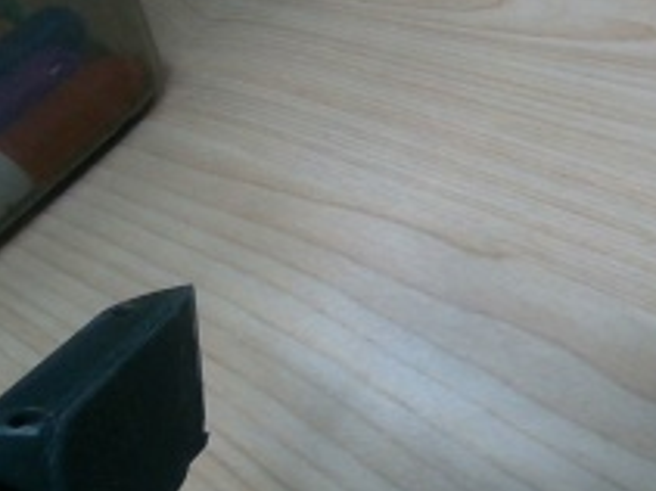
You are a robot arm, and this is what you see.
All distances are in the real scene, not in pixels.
[INFO] Distance (the spot at (411, 343), the spot at (10, 424)): 0.094 m.
[INFO] the spot at (244, 197) / the spot at (116, 66) distance: 0.058 m.
[INFO] depth difference (the spot at (244, 197) farther than the spot at (582, 383)): 0.056 m.
[INFO] direct distance the spot at (545, 346)–the spot at (582, 383): 0.011 m.
